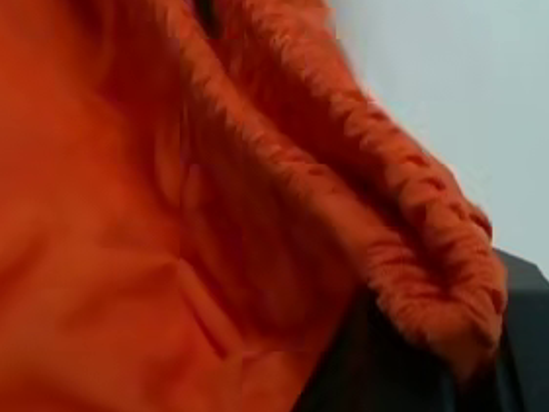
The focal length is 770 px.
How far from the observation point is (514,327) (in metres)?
0.067

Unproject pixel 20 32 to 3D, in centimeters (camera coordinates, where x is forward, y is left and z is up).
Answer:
(16.8, 5.3, 3.7)

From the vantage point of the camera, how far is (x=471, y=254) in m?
0.069

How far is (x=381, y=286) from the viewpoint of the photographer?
7.0 centimetres

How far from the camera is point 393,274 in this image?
7.0 cm

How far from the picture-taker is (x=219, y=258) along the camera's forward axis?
0.127 meters

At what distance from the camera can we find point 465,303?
67 millimetres

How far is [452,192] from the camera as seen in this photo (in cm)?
7.3

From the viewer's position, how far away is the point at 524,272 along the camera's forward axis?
72 mm

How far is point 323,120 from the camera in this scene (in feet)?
0.274

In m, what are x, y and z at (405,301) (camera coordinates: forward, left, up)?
(0.068, -0.012, -0.008)

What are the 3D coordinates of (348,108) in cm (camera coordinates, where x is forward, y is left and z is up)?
(8.1, -0.8, 1.0)
